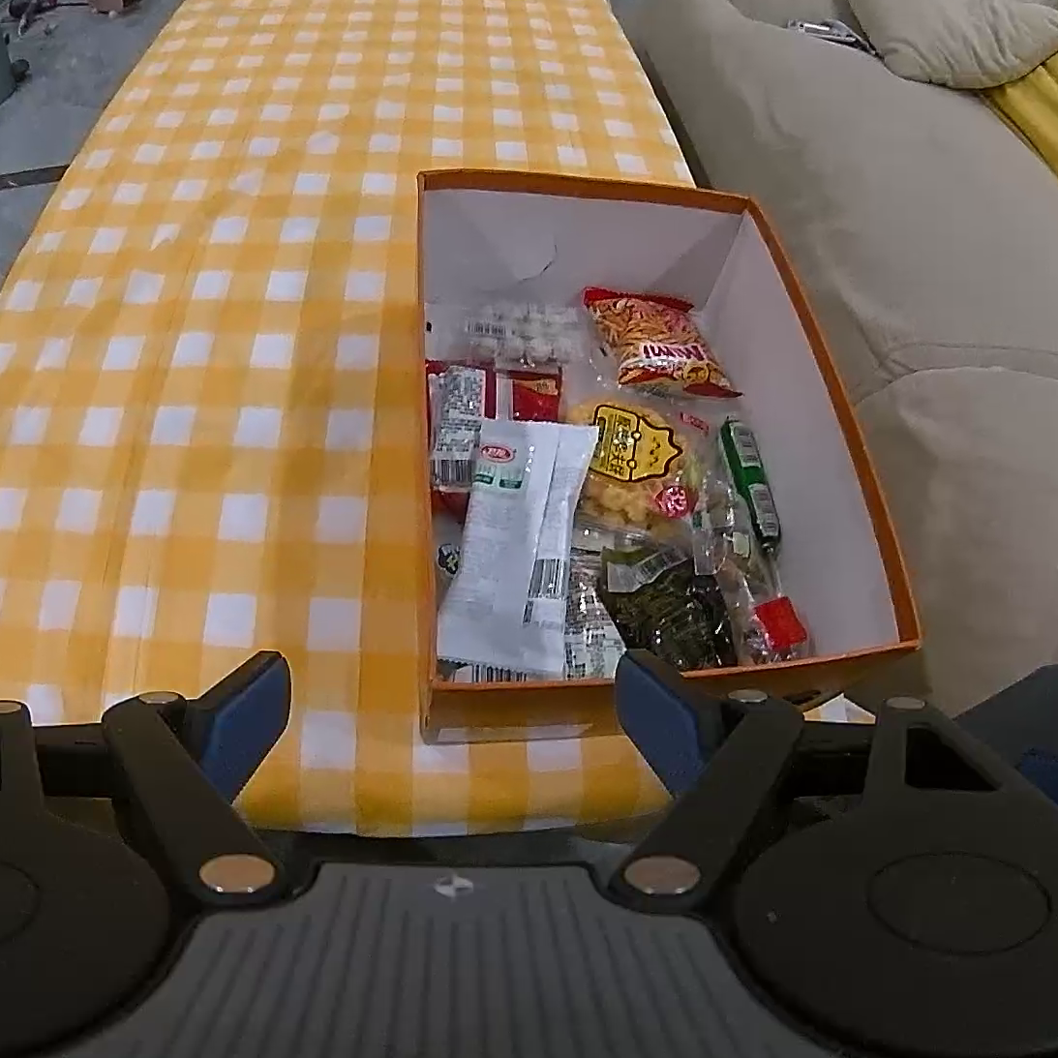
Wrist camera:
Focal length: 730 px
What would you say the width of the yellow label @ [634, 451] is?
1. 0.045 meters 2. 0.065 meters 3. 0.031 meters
1
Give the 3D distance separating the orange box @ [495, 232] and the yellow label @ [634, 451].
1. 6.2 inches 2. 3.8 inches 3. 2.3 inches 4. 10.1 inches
1
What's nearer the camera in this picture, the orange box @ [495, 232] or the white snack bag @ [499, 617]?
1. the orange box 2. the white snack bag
2
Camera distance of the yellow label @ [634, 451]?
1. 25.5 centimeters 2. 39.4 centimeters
2
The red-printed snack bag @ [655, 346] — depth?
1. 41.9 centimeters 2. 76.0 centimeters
1
